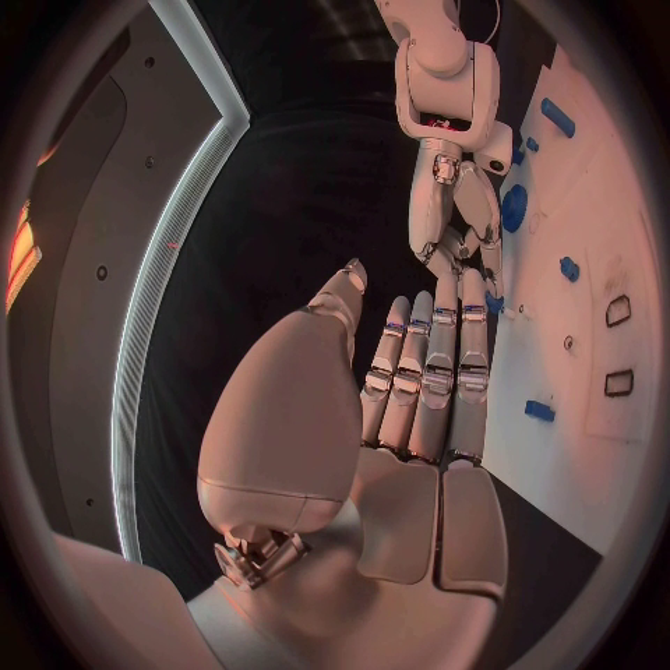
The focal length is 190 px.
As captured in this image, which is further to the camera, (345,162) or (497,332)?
(345,162)

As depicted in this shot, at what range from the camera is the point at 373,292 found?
639 mm

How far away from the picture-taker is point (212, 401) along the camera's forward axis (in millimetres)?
726

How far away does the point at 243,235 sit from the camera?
2.713ft

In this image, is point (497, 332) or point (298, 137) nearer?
point (497, 332)

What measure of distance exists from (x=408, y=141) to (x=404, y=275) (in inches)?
23.80

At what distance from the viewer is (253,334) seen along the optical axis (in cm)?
72.4

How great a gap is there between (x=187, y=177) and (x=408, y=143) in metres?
1.37

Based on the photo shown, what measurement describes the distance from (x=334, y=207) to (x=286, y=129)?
0.73m

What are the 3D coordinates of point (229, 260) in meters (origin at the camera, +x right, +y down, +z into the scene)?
(-0.543, -0.302, 0.824)

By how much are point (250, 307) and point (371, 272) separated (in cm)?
50.6

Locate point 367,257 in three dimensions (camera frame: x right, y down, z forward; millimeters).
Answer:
(105, -229, 662)

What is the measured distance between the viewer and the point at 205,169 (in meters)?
0.94

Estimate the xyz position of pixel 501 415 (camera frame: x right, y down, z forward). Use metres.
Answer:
(0.193, 0.075, 0.167)

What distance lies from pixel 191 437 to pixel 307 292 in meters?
0.82

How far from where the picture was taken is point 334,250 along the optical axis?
0.69 m

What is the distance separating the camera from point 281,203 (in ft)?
2.62

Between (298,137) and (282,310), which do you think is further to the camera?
(298,137)

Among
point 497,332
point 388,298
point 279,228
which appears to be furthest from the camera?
point 279,228

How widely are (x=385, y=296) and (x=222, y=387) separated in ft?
2.40

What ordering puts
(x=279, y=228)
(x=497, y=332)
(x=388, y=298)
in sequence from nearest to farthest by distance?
(x=497, y=332), (x=388, y=298), (x=279, y=228)

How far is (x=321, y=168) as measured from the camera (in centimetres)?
77.8

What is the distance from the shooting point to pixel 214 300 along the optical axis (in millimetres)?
809
